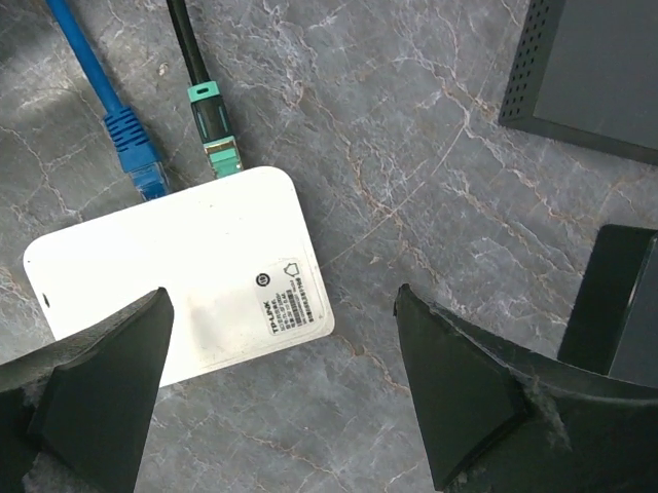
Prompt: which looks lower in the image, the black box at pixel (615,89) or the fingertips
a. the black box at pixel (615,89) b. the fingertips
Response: b

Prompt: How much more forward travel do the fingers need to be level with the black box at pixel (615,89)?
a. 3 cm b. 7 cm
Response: b

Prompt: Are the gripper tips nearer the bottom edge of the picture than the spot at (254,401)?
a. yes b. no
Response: b

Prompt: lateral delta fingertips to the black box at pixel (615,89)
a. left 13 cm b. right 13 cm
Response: b

